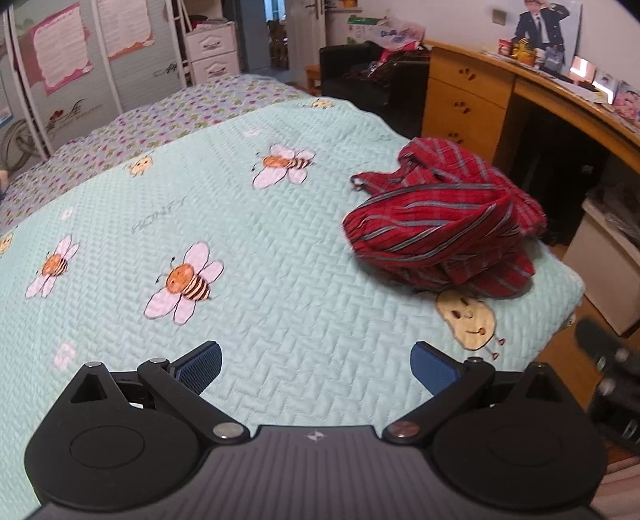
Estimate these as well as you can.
How much more distant from the viewpoint is the spot at [296, 215] than the spot at [503, 364]? Measure in metres.
0.187
Depth reading at the spot at [143, 74]? Measure in metres.
1.522
distance from camera to the spot at [232, 357]? Measure in metres.
0.323
How far does the camera sit from the spot at [98, 73]? Measure in metres.
1.307
Distance of the spot at [436, 259] from the lens? Measure in metres.
0.298
Give the depth of the spot at [160, 336] relative to the camera. Measure in metres.
0.342
Say how far the spot at [232, 357] is from the spot at [503, 364]. Measure in metres.
0.313
